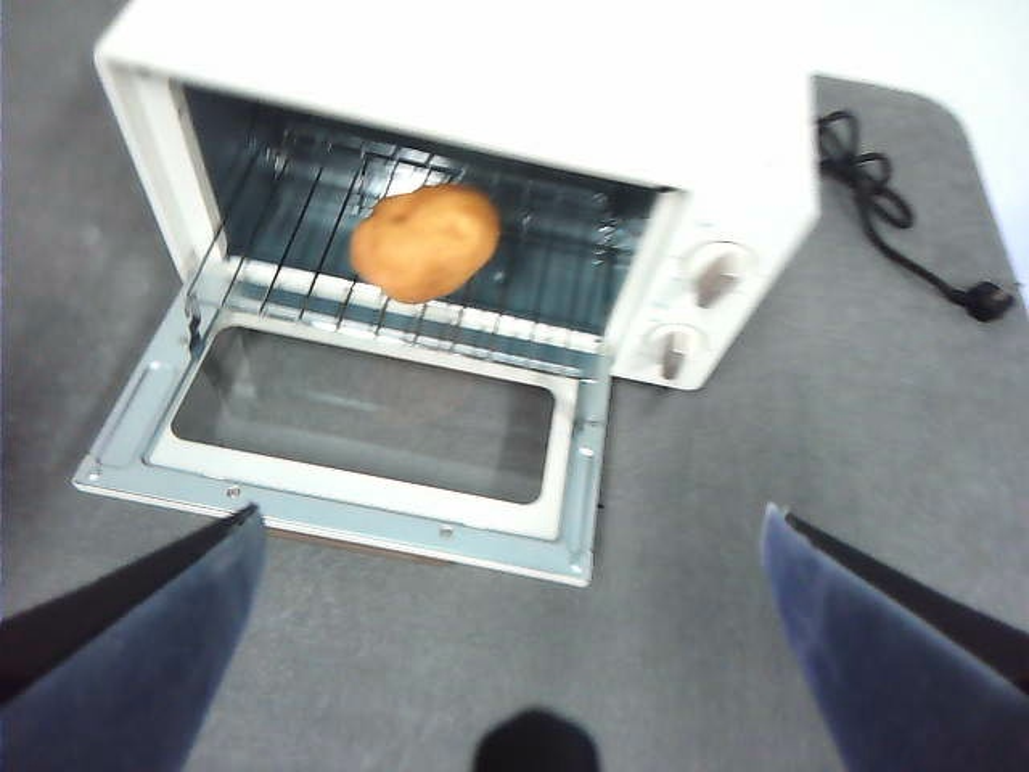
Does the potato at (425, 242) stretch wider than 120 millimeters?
No.
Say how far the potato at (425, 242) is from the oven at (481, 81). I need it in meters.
Roughly 0.089 meters.
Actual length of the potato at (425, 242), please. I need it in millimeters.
Roughly 90 millimeters.
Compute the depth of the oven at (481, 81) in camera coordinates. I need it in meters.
Roughly 0.367 meters.
